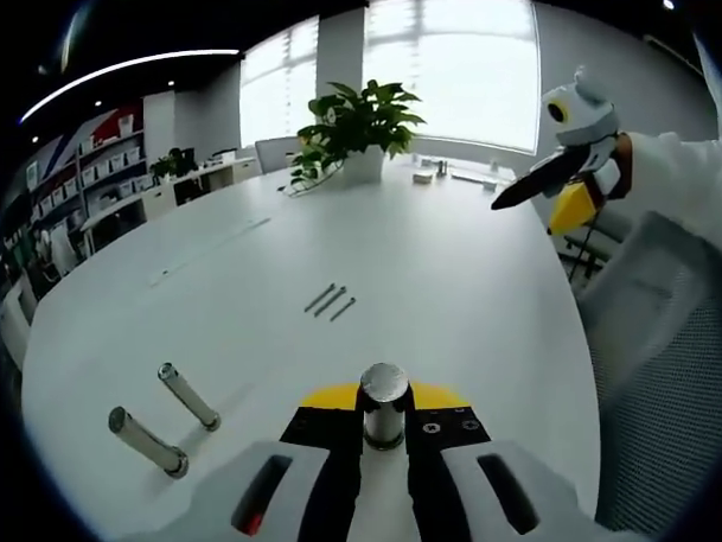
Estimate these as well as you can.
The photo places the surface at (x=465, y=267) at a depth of thirty-two centimetres.
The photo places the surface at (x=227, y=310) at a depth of twenty-six centimetres.
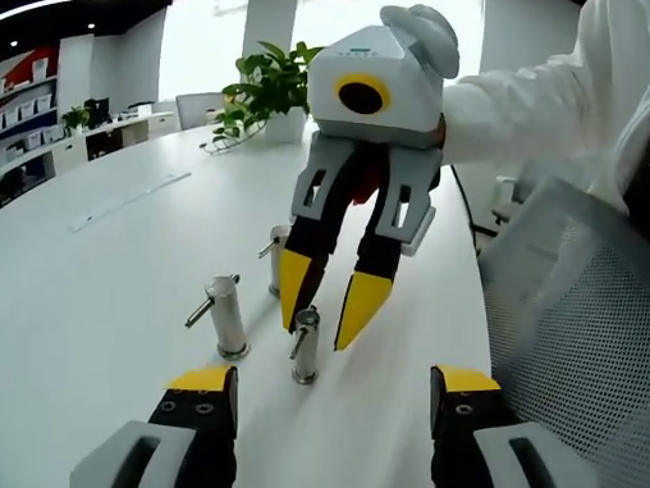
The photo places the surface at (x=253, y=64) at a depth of seventy-one centimetres.
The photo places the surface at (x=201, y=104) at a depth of one hundred forty-six centimetres.
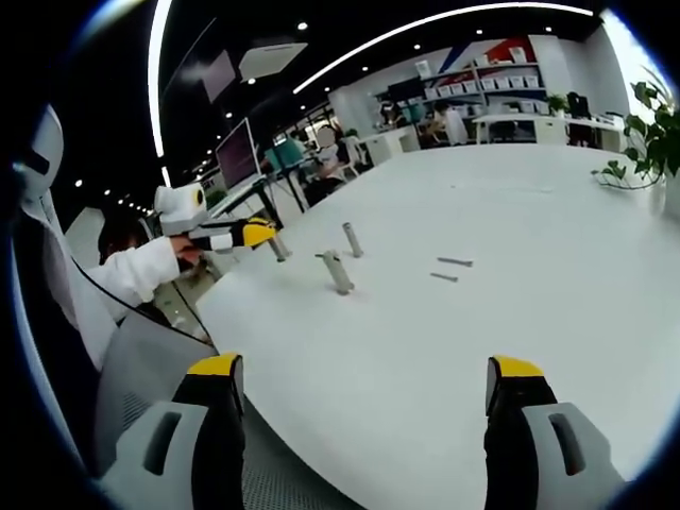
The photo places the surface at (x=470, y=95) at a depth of three hundred forty-four centimetres.
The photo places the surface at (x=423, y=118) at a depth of three hundred forty-five centimetres.
